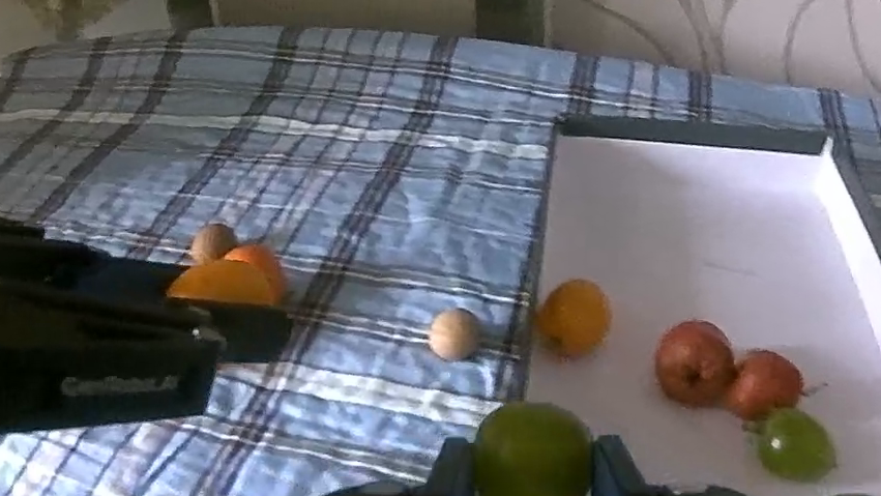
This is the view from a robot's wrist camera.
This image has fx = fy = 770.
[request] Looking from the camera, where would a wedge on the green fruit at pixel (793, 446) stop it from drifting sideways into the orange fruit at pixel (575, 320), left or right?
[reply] left
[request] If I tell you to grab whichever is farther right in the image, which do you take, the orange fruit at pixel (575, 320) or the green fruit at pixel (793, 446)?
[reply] the green fruit
